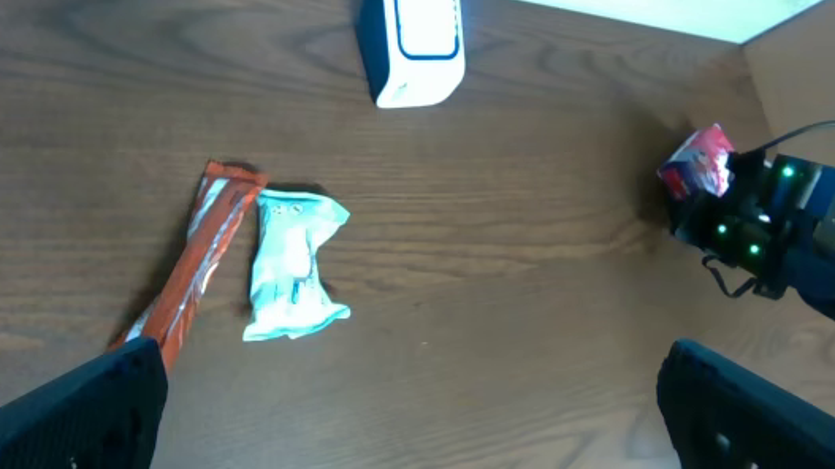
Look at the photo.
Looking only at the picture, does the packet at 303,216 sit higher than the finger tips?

Yes.

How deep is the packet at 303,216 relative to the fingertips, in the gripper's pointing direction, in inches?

11.6 inches.

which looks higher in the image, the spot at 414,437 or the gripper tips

The gripper tips.

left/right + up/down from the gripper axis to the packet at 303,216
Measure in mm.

Left: 88 millimeters, down: 135 millimeters.

